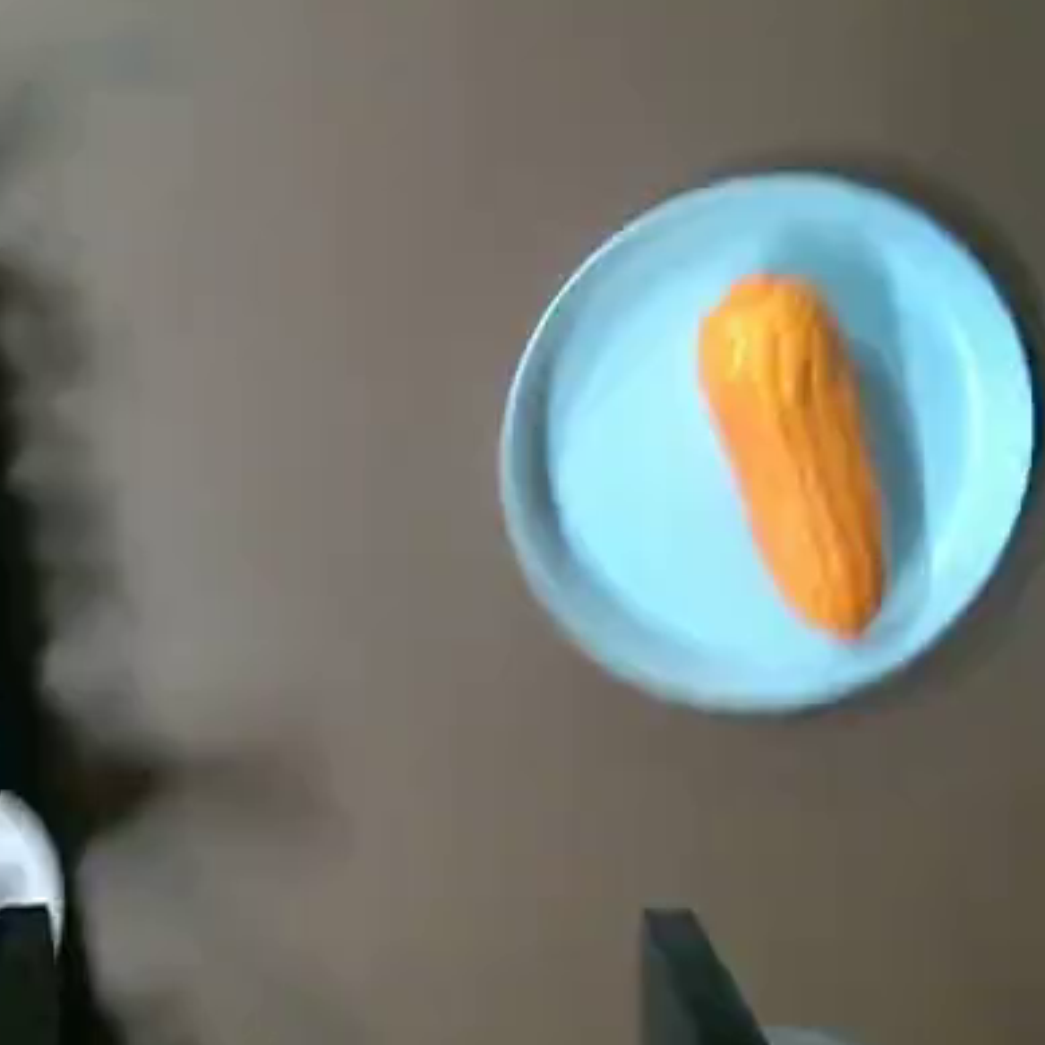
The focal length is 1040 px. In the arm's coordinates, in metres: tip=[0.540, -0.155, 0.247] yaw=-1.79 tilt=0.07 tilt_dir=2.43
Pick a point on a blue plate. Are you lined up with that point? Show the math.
Blue plate: at (632, 541)
Spot straight below the gripper: (412, 589)
Offset right in the image ≈ 0.083 m
Offset up in the image ≈ 0.018 m
Image right, in the arm's axes = (cos(yaw), sin(yaw)) = (cos(-1.79), sin(-1.79)) = (-0.217, -0.976)
Image up, in the arm's axes = (-sin(yaw), cos(yaw)) = (0.976, -0.217)
Move = offset right * image right + offset up * image up = 0.083 * (-0.217, -0.976) + 0.018 * (0.976, -0.217) = (0.000, -0.085) m
Target = tip + move = (0.540, -0.155) + (0.000, -0.085) = (0.540, -0.240) m
Distance to move = sqrt(0.000^2 + (-0.085)^2) = 0.085 m
Lined up (within 0.02 m)? 0.085 >= 0.02, so no
